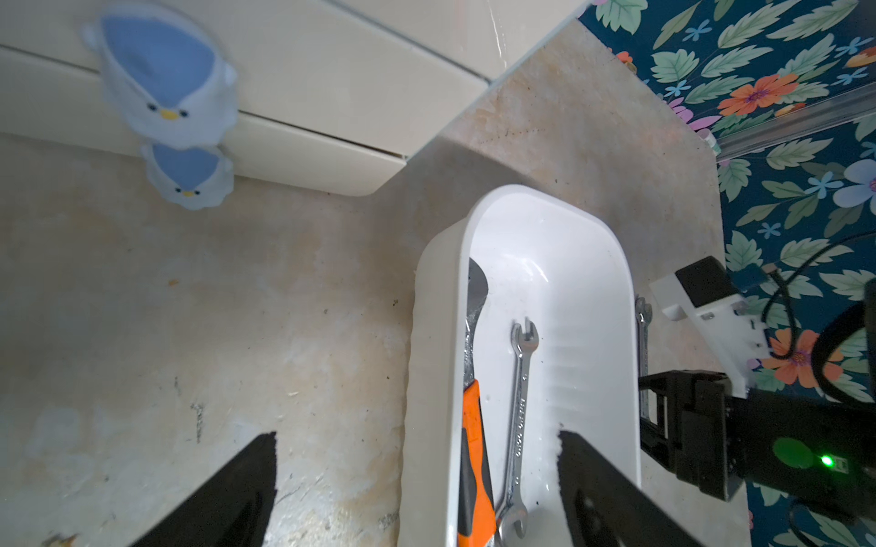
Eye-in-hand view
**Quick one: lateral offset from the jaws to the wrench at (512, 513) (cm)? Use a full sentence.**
The side offset from the fingertips to the wrench at (512, 513) works out to 6.1 cm right.

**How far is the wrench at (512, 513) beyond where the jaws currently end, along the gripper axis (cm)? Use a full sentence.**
The approach depth from the fingertips to the wrench at (512, 513) is about 5.7 cm.

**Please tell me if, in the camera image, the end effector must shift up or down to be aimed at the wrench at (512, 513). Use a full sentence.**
Judging by the wrist camera, the tool tip reaches alignment with the wrench at (512, 513) by moving down.

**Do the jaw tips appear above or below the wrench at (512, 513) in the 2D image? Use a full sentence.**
In the 2D image, the jaw tips are above the wrench at (512, 513).

